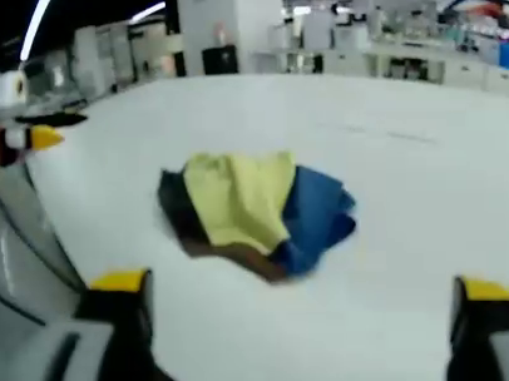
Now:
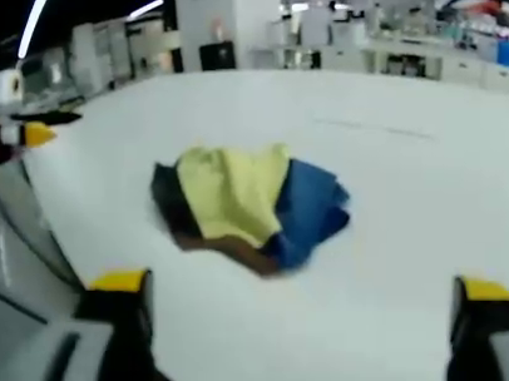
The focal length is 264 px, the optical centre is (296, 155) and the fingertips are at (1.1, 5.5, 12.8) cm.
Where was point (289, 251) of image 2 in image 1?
[297, 258]
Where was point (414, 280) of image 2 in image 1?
[417, 284]
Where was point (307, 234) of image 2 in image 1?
[315, 241]
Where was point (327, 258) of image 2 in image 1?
[334, 264]
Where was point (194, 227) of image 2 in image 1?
[202, 234]
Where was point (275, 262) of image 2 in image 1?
[283, 268]
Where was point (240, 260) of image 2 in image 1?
[248, 266]
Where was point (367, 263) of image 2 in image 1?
[373, 269]
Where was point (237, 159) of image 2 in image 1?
[243, 165]
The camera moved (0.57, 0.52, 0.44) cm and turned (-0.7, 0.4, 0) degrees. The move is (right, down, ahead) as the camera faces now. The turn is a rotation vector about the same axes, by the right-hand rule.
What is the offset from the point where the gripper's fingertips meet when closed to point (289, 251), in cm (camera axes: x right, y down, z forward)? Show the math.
Match in image 1: (297, 258)
Lens distortion: small
Corrected for the turn = (297, 258) rotated by (0.7, -0.4, 0) degrees = (295, 254)
Shift in x = 295 - 289 = 6 px, too small to triangulate
Estimated depth ~ 26.4 cm
Right of the camera ~ -0.7 cm
Down from the camera ~ 10.1 cm
From the fingertips = (right, down, depth) - fingertips = (-0.7, 10.1, 26.4) - (1.1, 5.5, 12.8) = (-1.8, 4.6, 13.6) cm
Between the fingers? no
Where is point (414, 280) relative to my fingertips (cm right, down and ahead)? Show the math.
Match in image 1: (417, 284)
Lens distortion: too large to triangulate
Estimated depth ~ 23.2 cm
Right of the camera ~ 12.2 cm
Down from the camera ~ 12.9 cm
From the fingertips = (right, down, depth) - fingertips = (12.2, 12.9, 23.2) - (1.1, 5.5, 12.8) = (11.1, 7.4, 10.4) cm
Between the fingers? no
